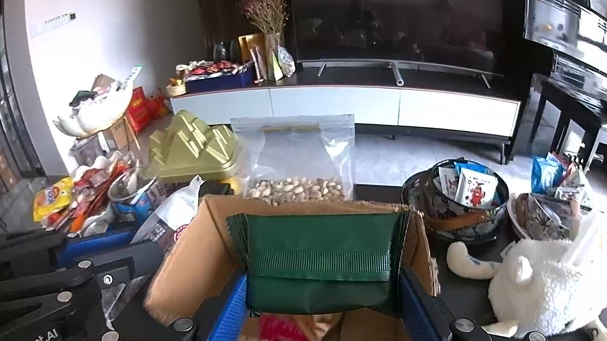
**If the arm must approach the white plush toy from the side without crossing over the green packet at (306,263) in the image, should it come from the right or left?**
Right.

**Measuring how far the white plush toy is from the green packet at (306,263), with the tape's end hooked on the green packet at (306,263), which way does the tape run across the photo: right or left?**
Right.

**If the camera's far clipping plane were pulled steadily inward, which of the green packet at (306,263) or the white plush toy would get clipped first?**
The white plush toy.

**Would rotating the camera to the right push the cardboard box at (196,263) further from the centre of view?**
Yes.

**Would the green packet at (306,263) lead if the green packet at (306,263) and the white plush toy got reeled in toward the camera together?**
Yes.

